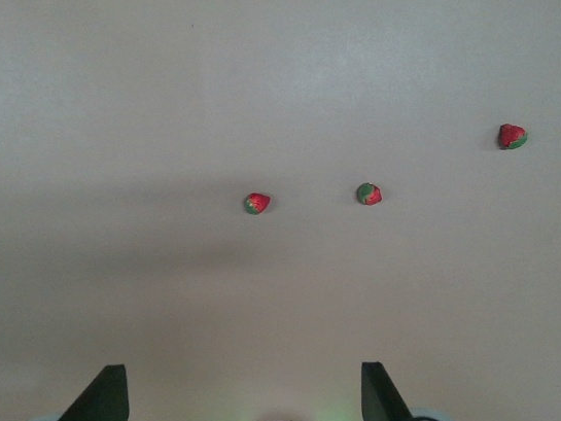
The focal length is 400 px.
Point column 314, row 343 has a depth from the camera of 679 millimeters.
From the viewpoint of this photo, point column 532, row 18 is 551 millimeters away.
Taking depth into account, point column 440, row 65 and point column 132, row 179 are 484 millimeters apart.
